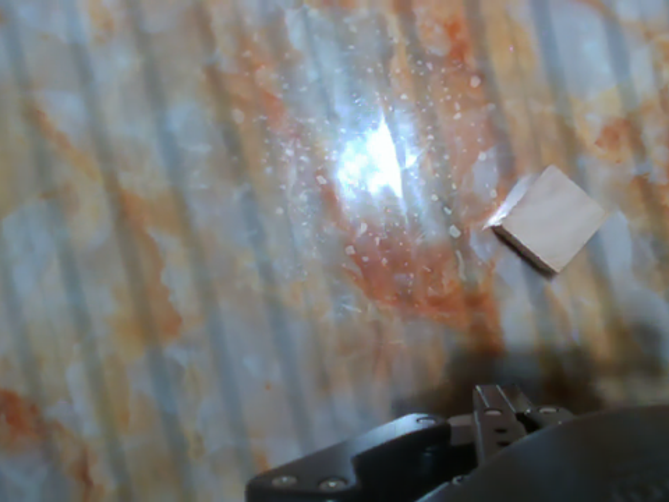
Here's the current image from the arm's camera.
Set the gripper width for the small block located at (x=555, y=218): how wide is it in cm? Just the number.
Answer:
4.9
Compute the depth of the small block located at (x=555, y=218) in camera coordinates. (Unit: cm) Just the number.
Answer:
39.0
